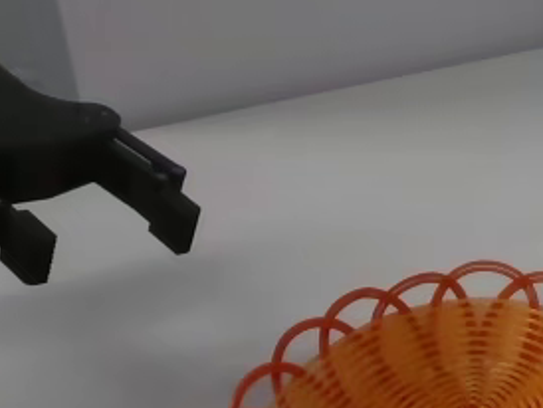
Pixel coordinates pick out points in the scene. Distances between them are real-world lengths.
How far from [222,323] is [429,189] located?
18.0 cm

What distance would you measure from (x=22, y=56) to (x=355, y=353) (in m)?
0.850

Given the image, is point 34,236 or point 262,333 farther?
point 262,333

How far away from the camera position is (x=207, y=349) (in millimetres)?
556

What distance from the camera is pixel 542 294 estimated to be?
1.820ft

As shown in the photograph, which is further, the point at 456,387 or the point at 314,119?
the point at 314,119

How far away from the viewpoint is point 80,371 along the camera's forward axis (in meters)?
0.555

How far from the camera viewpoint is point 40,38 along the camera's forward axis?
1.234 metres

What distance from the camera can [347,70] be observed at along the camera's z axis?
923 mm

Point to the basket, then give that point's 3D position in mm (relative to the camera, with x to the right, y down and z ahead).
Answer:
(498, 351), at (89, 58, 467)

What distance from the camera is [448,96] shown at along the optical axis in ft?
2.825

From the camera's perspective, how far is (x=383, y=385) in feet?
1.508

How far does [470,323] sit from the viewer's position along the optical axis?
476 mm

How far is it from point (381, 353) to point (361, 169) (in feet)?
0.954

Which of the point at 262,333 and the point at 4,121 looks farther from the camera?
the point at 262,333

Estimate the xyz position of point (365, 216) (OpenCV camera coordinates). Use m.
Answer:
(0.053, 0.007, 0.673)

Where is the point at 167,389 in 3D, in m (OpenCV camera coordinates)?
(-0.045, 0.080, 0.528)

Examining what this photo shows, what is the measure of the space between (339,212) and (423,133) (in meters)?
0.136
